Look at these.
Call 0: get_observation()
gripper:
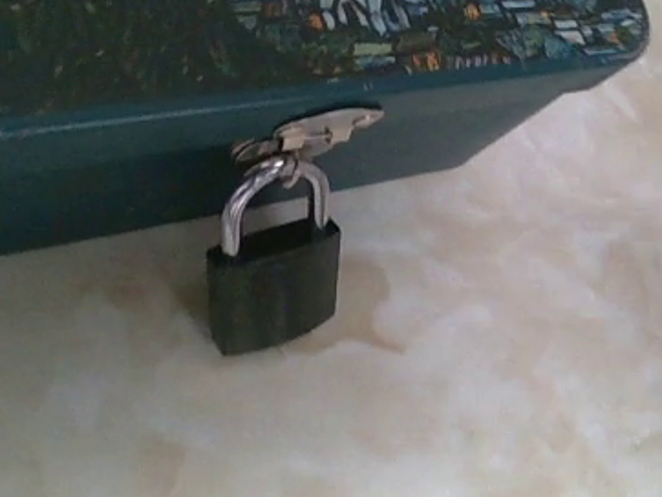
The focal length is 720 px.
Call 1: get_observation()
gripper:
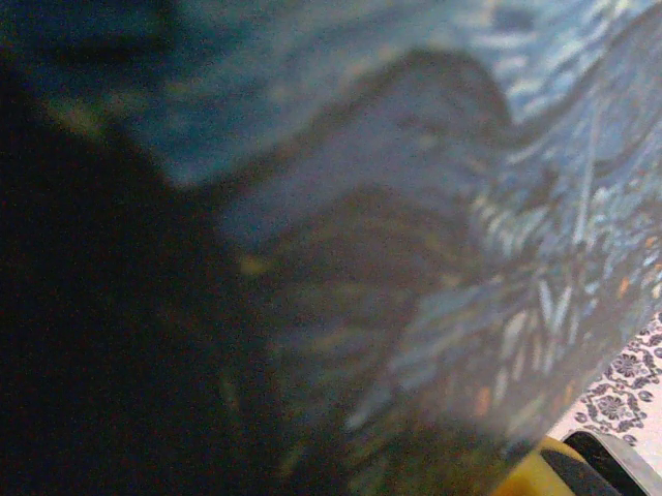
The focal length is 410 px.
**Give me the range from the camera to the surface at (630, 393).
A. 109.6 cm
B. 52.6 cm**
B

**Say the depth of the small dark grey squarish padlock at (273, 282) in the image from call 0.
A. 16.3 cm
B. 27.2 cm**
A

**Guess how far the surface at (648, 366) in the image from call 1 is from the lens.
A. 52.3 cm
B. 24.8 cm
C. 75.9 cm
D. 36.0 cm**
A

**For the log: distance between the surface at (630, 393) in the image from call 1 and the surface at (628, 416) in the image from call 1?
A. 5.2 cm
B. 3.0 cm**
B

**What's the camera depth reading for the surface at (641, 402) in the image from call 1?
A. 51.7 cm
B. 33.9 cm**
A

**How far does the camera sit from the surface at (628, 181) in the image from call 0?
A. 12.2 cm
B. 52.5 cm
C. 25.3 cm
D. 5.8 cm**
C

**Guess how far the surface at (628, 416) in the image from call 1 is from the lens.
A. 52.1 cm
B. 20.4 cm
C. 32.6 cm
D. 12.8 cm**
A

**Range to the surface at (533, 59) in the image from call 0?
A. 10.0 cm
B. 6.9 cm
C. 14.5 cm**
C

